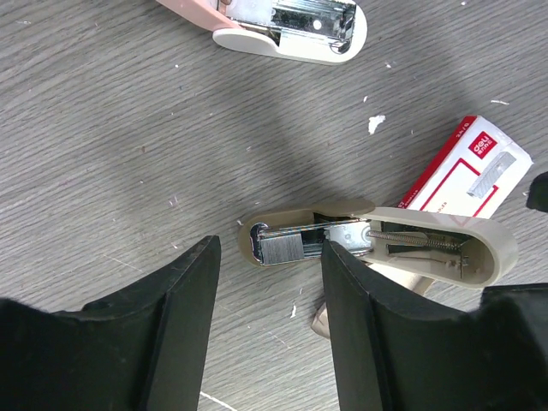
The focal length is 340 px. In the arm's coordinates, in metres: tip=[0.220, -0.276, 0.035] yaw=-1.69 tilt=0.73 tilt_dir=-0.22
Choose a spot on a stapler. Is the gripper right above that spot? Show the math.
Stapler: pixel (465, 252)
Where the gripper would land: (267, 240)
Gap right in the picture ≈ 0.062 m
Gap up in the picture ≈ 0.008 m (measured parallel to the ground, though from here the point appears below the landing spot)
Picture right, in the arm's axes = (cos(yaw), sin(yaw)) = (cos(-1.69), sin(-1.69)) = (-0.119, -0.993)
Picture up, in the arm's axes = (-sin(yaw), cos(yaw)) = (0.993, -0.119)
Move = gap right · picture right + gap up · picture up = 0.062 · (-0.119, -0.993) + 0.008 · (0.993, -0.119) = (0.001, -0.063) m
New position = tip + move = (0.220, -0.276) + (0.001, -0.063) = (0.221, -0.339) m
Distance to move = √(0.001² + (-0.063)²) = 0.063 m
Lined up (within 0.02 m)? 0.063 ≥ 0.02, so no
